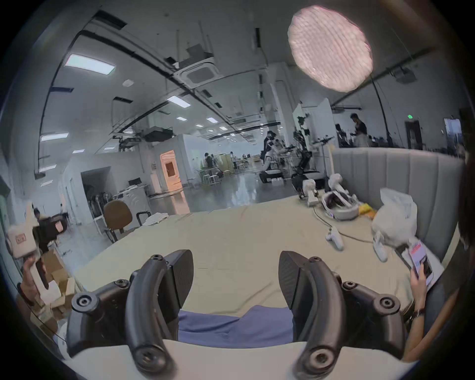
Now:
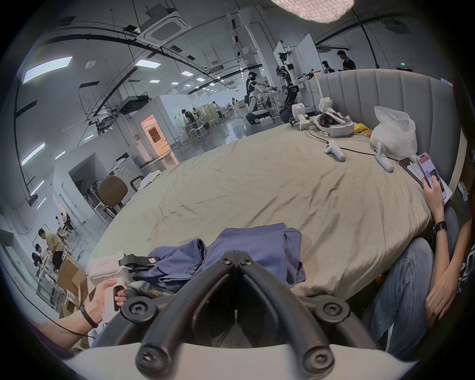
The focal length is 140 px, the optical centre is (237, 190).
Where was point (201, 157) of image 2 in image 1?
[209, 215]
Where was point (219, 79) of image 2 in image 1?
[240, 130]
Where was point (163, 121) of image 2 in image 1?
[181, 160]
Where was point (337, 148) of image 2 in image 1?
[338, 237]
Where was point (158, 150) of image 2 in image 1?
[170, 185]
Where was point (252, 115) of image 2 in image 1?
[265, 174]
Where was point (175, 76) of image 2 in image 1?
[200, 119]
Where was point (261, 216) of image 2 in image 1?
[254, 299]
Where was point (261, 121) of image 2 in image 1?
[273, 181]
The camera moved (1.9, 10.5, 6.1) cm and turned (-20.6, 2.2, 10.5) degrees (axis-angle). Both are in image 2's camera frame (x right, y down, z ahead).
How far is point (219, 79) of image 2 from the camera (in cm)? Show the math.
In image 1: (240, 130)
Lens distortion: too large to triangulate
Depth by eye ≈ 562.2 cm
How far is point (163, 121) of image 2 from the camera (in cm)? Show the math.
In image 1: (181, 160)
Lens distortion: too large to triangulate
Depth by eye ≈ 598.2 cm
